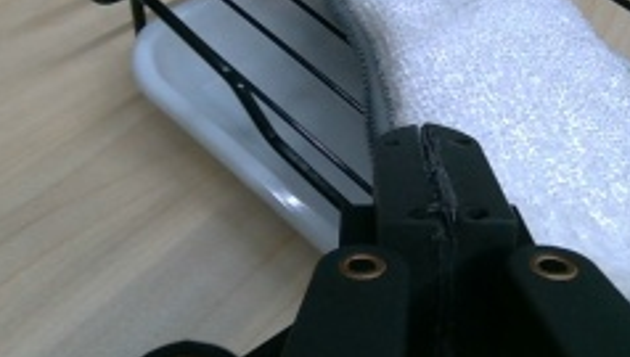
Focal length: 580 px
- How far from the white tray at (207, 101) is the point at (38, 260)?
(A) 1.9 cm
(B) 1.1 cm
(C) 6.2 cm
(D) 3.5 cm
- C
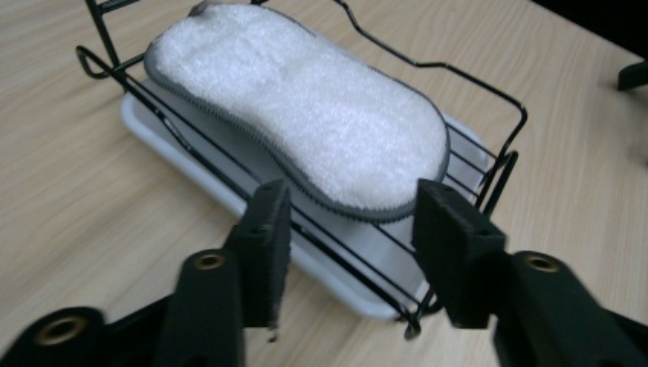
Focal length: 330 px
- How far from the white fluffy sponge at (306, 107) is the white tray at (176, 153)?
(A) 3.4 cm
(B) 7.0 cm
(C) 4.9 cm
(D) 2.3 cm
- B
